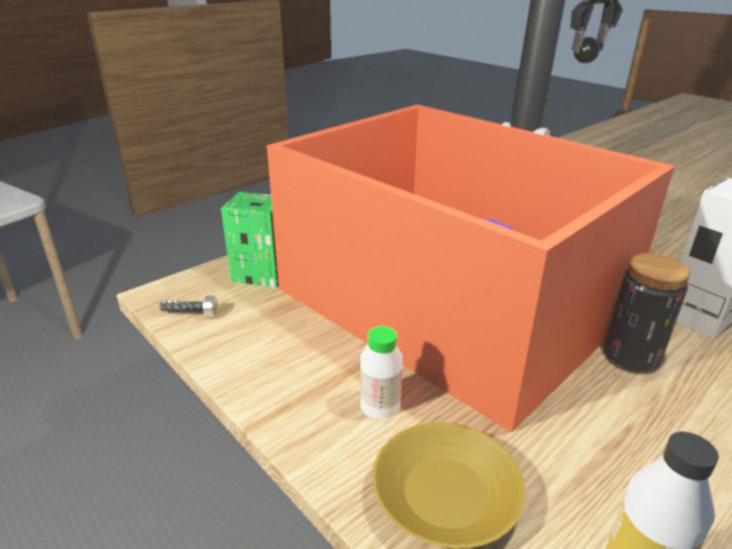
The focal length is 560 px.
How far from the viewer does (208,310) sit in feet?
2.48

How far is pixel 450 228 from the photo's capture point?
0.56 metres

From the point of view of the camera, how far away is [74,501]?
1.25 m

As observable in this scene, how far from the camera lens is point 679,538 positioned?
37.4 cm

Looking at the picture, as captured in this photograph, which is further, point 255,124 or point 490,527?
point 255,124

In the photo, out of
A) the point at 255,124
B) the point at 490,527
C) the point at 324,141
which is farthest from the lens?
the point at 255,124

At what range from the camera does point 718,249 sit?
0.70 metres

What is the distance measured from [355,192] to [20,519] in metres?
1.12

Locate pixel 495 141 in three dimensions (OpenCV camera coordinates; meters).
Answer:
(0.188, -0.193, 0.816)

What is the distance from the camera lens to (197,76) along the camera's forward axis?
2.46 m

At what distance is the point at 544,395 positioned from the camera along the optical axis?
634 mm

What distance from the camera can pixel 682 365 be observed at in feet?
2.28

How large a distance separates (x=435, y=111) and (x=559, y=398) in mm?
472

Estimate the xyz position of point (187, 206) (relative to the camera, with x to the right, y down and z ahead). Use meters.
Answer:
(-0.839, -0.319, 2.635)

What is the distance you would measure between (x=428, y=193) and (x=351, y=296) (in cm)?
30.9

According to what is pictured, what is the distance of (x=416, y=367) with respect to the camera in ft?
2.21

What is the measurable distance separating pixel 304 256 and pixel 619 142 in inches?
42.11

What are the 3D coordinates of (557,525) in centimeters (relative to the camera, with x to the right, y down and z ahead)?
(17.2, 22.5, 50.4)

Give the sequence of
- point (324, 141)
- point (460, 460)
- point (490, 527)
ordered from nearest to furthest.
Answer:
point (490, 527) < point (460, 460) < point (324, 141)

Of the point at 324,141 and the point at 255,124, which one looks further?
the point at 255,124

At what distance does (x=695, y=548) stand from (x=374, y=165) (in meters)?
0.64

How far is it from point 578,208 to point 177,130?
2142 mm
